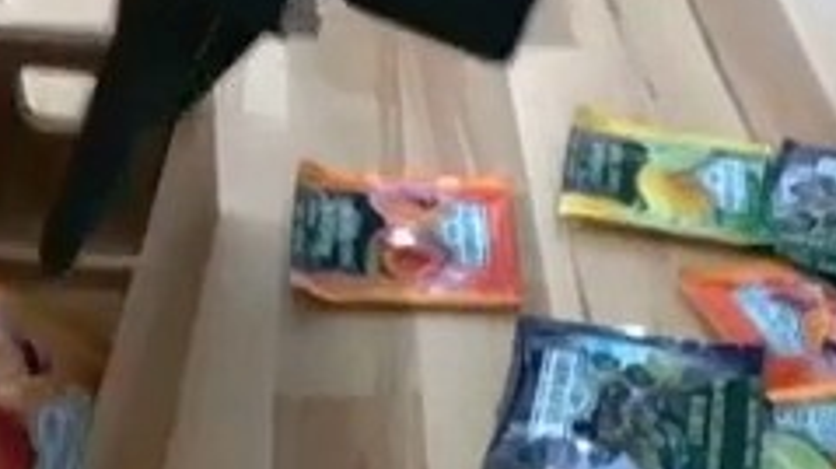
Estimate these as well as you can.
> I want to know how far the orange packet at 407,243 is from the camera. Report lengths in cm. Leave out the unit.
38.2
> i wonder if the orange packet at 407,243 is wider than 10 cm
No
